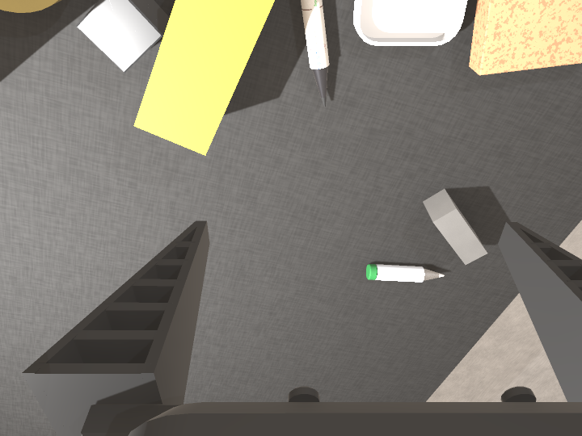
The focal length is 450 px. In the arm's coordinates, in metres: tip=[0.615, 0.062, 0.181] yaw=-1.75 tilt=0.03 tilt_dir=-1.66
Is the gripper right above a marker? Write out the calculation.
Marker: at (316, 43)
Where the gripper would land: (302, 20)
Error right in the image ≈ 0.009 m
Error up in the image ≈ -0.013 m
Image right, in the arm's axes = (cos(yaw), sin(yaw)) = (cos(-1.75), sin(-1.75)) = (-0.178, -0.984)
Image up, in the arm's axes = (-sin(yaw), cos(yaw)) = (0.984, -0.178)
Move = error right * image right + error up * image up = 0.009 * (-0.178, -0.984) + (-0.013) * (0.984, -0.178) = (-0.014, -0.007) m
New position = tip + move = (0.615, 0.062) + (-0.014, -0.007) = (0.601, 0.055) m
Distance to move = sqrt((-0.014)^2 + (-0.007)^2) = 0.016 m
Lined up (within 0.02 m)? 0.016 < 0.02, so yes
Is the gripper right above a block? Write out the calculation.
Block: at (200, 68)
Where the gripper would land: (302, 20)
Error right in the image ≈ -0.071 m
Error up in the image ≈ -0.015 m
Image right, in the arm's axes = (cos(yaw), sin(yaw)) = (cos(-1.75), sin(-1.75)) = (-0.178, -0.984)
Image up, in the arm's axes = (-sin(yaw), cos(yaw)) = (0.984, -0.178)
Move = error right * image right + error up * image up = -0.071 * (-0.178, -0.984) + (-0.015) * (0.984, -0.178) = (-0.002, 0.073) m
New position = tip + move = (0.615, 0.062) + (-0.002, 0.073) = (0.613, 0.135) m
Distance to move = sqrt((-0.002)^2 + 0.073^2) = 0.073 m
Lined up (within 0.02 m)? 0.073 >= 0.02, so no
